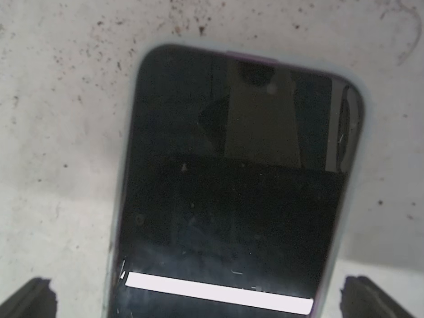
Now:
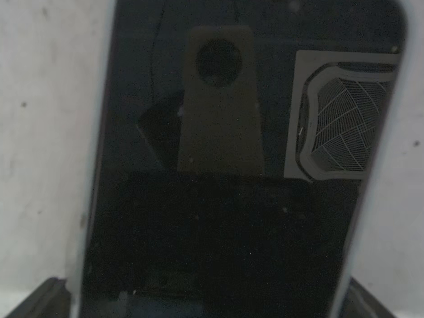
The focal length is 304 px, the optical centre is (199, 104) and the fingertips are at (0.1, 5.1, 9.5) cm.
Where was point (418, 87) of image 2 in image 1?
[378, 155]
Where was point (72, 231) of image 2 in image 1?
[102, 262]
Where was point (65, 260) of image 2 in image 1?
[97, 284]
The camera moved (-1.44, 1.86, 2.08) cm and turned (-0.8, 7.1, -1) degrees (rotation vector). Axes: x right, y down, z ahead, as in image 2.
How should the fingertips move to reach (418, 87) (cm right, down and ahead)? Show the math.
In image 1: (378, 155)
Lens distortion: small
Corrected for the turn = (378, 155) rotated by (0.8, -7.1, 1) degrees = (329, 150)
Shift in x = 329 - 418 = -89 px
Pixels from centre = 329 - 199 = 130 px
Depth = (focal length * move right - pixels from centre * move ahead) / shift = (304 * (-1.44) - 130 * 2.08) / (-89) = (-437.76 - 270.4) / (-89) = -708.16 / (-89) = 8.0 cm
Right of the camera = (x - centre x) * depth / focal length = (418 - 199) * 8.0 / 304 = 5.8 cm
Down from the camera = (y - centre y) * depth / focal length = (87 - 104) * 8.0 / 304 = -0.4 cm
From the fingertips = (right, down, depth) - fingertips = (5.8, -0.4, 8.0) - (0.1, 5.1, 9.5) = (5.7, -5.5, -1.5) cm
Between the fingers? no
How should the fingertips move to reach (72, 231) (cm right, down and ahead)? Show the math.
In image 1: (102, 262)
Lens distortion: small, but non-square pixels can throw off triangulation
Depth: about 9.0 cm
Right of the camera: about -3.8 cm
Down from the camera: about 3.5 cm
From the fingertips = (right, down, depth) - fingertips = (-3.8, 3.5, 9.0) - (0.1, 5.1, 9.5) = (-3.9, -1.6, -0.5) cm
Between the fingers? maybe
